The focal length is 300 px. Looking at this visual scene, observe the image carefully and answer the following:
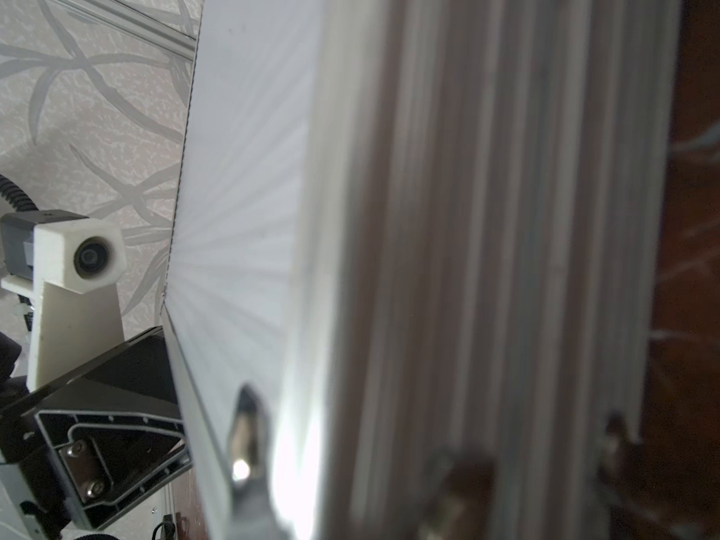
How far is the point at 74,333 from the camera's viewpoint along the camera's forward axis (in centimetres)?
14.9

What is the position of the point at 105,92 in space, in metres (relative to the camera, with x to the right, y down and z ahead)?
(-0.471, -0.305, 0.510)

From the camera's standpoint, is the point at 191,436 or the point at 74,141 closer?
the point at 191,436

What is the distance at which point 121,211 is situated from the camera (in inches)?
21.03

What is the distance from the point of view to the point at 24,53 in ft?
1.455

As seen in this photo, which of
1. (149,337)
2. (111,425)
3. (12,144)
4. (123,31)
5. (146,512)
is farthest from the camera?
(123,31)

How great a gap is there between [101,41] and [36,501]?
2.289 ft

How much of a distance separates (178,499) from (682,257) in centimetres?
11.1

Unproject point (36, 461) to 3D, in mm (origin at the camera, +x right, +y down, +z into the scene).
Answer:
(-148, 82, 122)

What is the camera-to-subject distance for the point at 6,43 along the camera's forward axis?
43.1cm

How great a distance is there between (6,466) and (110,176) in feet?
1.863

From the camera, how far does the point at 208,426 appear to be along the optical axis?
5.8cm

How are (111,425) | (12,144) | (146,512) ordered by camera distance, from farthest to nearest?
(12,144) > (111,425) > (146,512)

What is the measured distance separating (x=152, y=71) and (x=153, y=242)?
312 mm

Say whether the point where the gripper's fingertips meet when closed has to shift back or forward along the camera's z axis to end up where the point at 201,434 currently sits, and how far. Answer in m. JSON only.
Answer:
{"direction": "back", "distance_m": 0.034}

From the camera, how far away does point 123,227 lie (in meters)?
0.537

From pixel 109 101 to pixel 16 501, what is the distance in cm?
63.4

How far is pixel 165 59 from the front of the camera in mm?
564

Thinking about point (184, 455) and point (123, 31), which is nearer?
point (184, 455)

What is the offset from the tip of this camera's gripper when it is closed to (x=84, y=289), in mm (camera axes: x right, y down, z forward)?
(-132, -42, 46)

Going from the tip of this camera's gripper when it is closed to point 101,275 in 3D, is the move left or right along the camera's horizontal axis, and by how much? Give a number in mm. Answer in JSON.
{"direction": "left", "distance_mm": 129}

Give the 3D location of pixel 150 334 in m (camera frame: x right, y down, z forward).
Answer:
(-0.134, 0.038, 0.179)

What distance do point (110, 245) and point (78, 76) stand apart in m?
0.583

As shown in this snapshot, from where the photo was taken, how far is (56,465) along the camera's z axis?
4.92 inches

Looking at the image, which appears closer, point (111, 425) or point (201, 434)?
point (201, 434)

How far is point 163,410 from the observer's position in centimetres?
12.8

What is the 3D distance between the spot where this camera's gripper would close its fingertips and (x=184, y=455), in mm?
99
